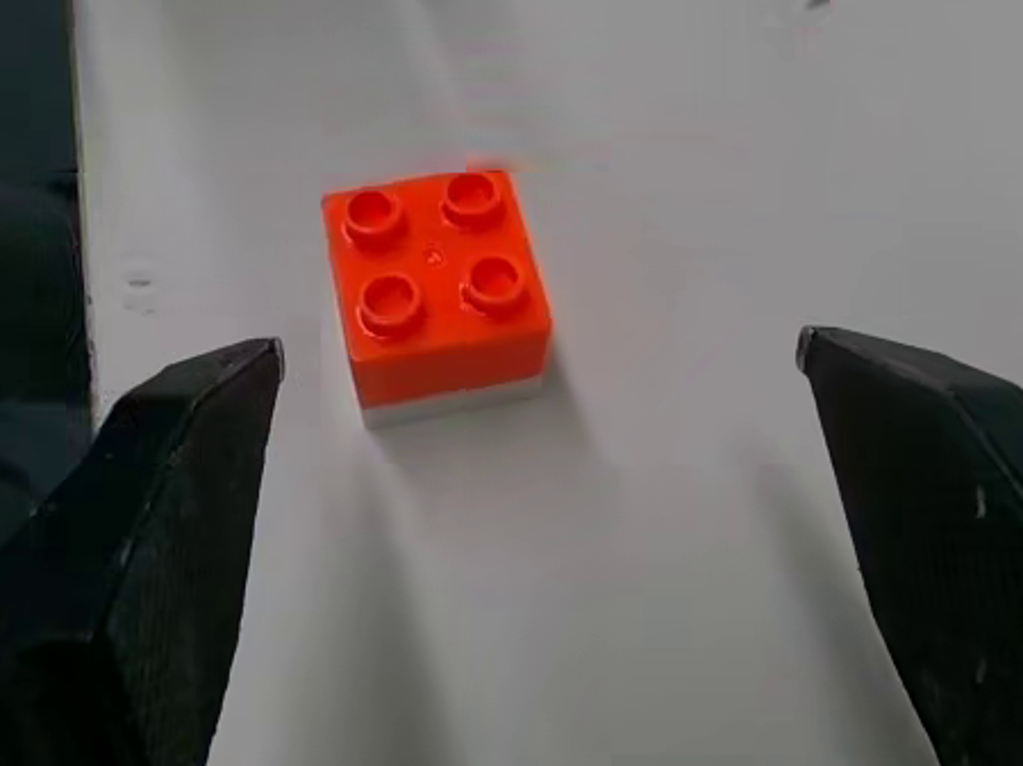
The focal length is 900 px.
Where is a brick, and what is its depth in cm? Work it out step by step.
Location: (435, 292)
Endpoints: (419, 178), (460, 394)
Apparent size = √((460 − 419)² + (394 − 178)²) = 220 px
Physical size ≈ 3.6 cm
Depth = focal length × physical size / apparent size = 900 × 3.6 / 220 = 14.7 cm
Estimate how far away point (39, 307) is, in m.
0.38
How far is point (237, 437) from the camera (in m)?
0.09
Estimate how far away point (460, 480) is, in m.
0.15
